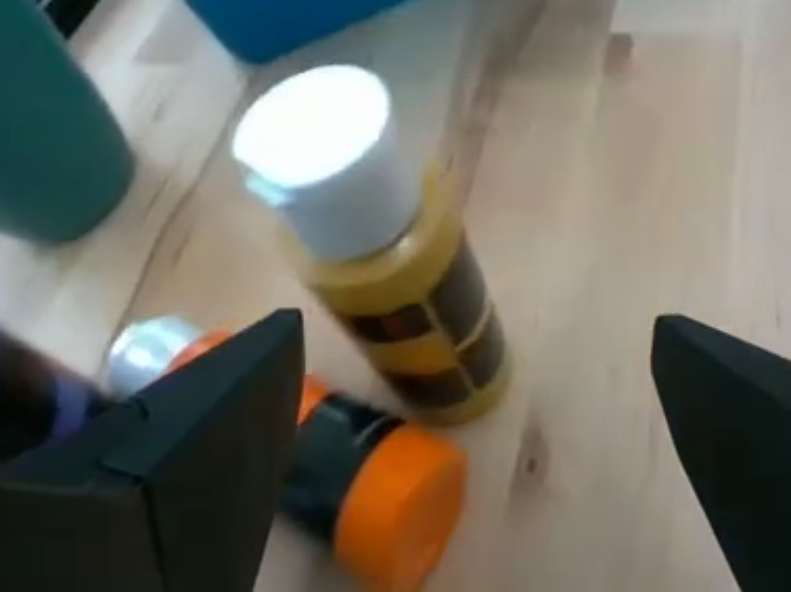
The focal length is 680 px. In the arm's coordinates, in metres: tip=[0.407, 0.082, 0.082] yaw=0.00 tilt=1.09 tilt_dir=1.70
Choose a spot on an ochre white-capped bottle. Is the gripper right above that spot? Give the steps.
Ochre white-capped bottle: at (381, 266)
Going straight down, the gripper lands at: (536, 493)
Error right in the image: about -0.016 m
Error up in the image: about 0.015 m
Image right, in the arm's axes = (cos(yaw), sin(yaw)) = (cos(0.00), sin(0.00)) = (1.000, 0.000)
Image up, in the arm's axes = (-sin(yaw), cos(yaw)) = (0.000, 1.000)
Move = error right * image right + error up * image up = -0.016 * (1.000, 0.000) + 0.015 * (0.000, 1.000) = (-0.016, 0.015) m
Goal = tip + move = (0.407, 0.082) + (-0.016, 0.015) = (0.391, 0.097) m
Distance to move = sqrt((-0.016)^2 + 0.015^2) = 0.022 m
Lined up (within 0.02 m)? 0.022 >= 0.02, so no
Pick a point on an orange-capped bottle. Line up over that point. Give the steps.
Orange-capped bottle: at (373, 486)
Going straight down, the gripper lands at: (536, 493)
Error right in the image: about -0.031 m
Error up in the image: about -0.005 m
Image right, in the arm's axes = (cos(yaw), sin(yaw)) = (cos(0.00), sin(0.00)) = (1.000, 0.000)
Image up, in the arm's axes = (-sin(yaw), cos(yaw)) = (0.000, 1.000)
Move = error right * image right + error up * image up = -0.031 * (1.000, 0.000) + (-0.005) * (0.000, 1.000) = (-0.031, -0.005) m
Goal = tip + move = (0.407, 0.082) + (-0.031, -0.005) = (0.376, 0.077) m
Distance to move = sqrt((-0.031)^2 + (-0.005)^2) = 0.031 m
Lined up before the move (within 0.02 m)? 0.031 >= 0.02, so no
